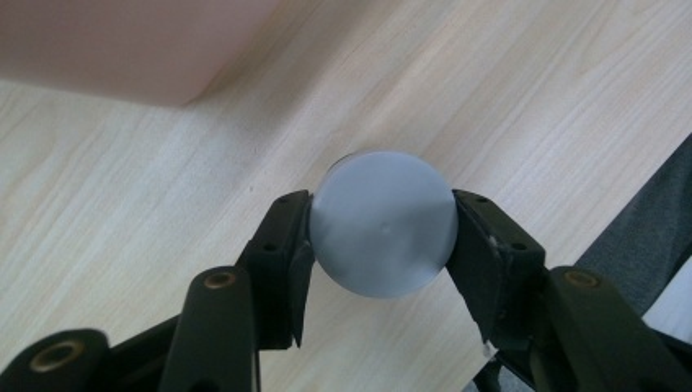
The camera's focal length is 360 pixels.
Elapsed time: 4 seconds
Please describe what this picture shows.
A black two-fingered gripper holds a round grey object above a light wood-grain surface, with part of a pinkish object at the upper left and dark grey fabric at the right.
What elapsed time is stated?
The stated elapsed time is 4 seconds.
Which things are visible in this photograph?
Gripper fingers, round grey object, wood-grain surface, pinkish object, dark grey fabric
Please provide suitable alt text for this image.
A black gripper grasping a round grey object over a pale wooden surface.
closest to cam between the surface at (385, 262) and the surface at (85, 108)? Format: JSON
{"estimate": "surface at (385, 262)"}
